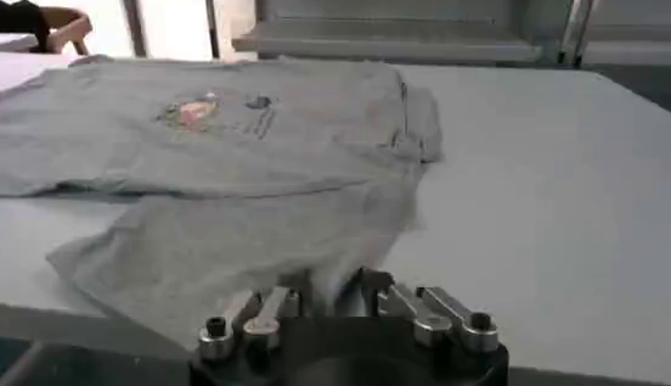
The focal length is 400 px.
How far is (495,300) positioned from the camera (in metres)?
0.222

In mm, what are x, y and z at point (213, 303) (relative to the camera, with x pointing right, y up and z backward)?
(-66, -60, -215)

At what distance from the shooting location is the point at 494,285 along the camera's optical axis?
0.763 feet

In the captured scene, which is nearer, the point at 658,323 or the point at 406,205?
the point at 658,323

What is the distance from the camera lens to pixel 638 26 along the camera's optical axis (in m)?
1.389

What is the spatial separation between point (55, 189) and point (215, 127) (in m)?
0.165

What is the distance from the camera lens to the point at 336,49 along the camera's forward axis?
1195 mm

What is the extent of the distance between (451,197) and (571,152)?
0.162m

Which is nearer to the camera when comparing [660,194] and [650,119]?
[660,194]

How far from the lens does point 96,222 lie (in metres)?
0.284

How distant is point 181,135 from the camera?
1.354 ft

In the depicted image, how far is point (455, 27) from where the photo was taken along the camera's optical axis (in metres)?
1.378

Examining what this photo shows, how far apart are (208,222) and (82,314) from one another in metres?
0.096

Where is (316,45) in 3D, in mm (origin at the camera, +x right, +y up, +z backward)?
(-57, 436, -1198)

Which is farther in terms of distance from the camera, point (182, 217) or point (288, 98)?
point (288, 98)

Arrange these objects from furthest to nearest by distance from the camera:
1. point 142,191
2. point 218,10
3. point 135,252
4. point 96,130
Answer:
point 218,10 → point 96,130 → point 142,191 → point 135,252

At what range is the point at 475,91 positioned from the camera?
563 mm

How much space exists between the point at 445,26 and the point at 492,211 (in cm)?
127.0

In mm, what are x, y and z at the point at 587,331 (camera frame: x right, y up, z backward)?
(127, -70, -204)

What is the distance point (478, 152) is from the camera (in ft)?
1.275

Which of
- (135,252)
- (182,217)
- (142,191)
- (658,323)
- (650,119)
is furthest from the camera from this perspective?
(650,119)

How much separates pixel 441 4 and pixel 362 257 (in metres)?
1.450

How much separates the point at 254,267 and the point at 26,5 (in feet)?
6.877
